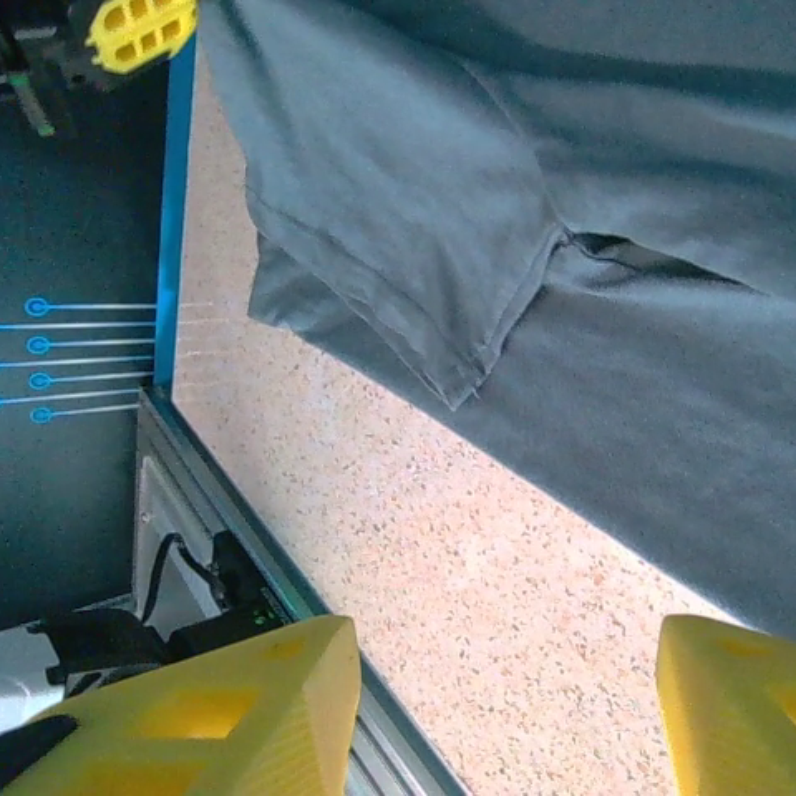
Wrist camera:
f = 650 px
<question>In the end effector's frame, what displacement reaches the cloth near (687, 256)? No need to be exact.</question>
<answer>right by 6 cm / up by 2 cm / forward by 14 cm</answer>
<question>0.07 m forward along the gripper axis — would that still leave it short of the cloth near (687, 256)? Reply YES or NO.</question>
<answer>YES</answer>
